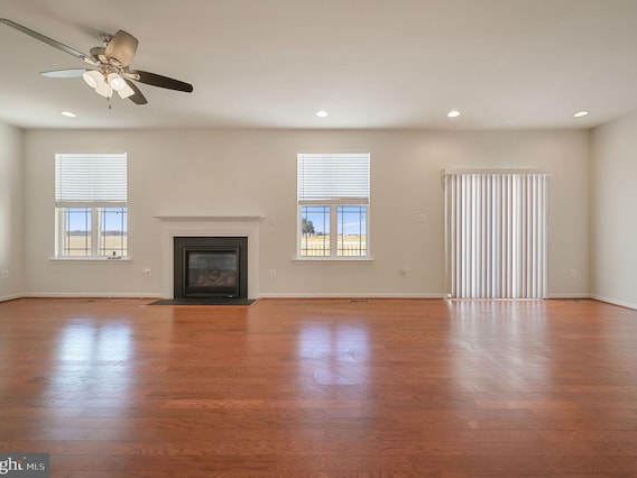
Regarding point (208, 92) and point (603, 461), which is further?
point (208, 92)

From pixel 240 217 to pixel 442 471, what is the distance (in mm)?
4398

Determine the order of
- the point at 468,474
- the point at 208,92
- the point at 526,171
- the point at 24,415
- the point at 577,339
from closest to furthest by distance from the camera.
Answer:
the point at 468,474 < the point at 24,415 < the point at 577,339 < the point at 208,92 < the point at 526,171

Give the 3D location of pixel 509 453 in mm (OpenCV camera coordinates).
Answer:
(884, 989, 1358)

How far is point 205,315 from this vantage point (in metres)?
4.02

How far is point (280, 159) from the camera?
16.8 ft

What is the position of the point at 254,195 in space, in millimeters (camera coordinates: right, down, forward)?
(-1071, -729, 5145)

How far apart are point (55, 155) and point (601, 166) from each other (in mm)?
8976

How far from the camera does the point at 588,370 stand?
219 centimetres

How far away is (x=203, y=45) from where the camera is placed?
2870 millimetres

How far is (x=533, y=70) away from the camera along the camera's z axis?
313cm

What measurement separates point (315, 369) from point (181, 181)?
4.17 meters

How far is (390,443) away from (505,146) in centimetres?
515

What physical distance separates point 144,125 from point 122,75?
2524 millimetres

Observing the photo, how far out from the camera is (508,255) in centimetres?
485

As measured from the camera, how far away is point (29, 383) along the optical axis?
2.15 m

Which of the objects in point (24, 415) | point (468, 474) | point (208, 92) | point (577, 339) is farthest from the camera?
point (208, 92)

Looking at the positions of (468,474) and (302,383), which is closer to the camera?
(468,474)

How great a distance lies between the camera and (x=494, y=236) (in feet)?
16.0

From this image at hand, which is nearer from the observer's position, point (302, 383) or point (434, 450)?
point (434, 450)

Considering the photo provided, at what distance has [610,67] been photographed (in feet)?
10.0

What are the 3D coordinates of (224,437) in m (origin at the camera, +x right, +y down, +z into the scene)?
(-0.46, 0.98, 1.53)

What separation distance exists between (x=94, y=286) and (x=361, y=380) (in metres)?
5.12
